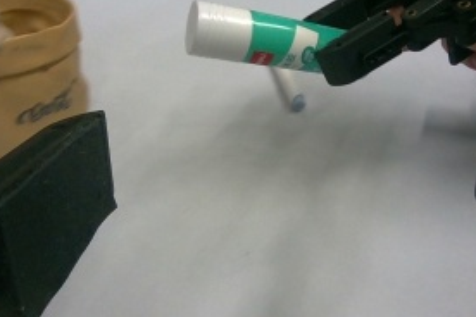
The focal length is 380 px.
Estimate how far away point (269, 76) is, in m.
0.335
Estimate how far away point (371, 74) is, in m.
0.370
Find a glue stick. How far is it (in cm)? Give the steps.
Pixel: (235, 35)
Edge pixels: (188, 26), (317, 50)
Size in the image = √((317 − 188)² + (50 − 26)²) = 131 px
Physical size ≈ 6.2 cm
Distance from the camera = focal length × physical size ÷ size in the image = 380 × 6.2 ÷ 131 = 18.0 cm
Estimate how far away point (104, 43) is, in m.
0.329
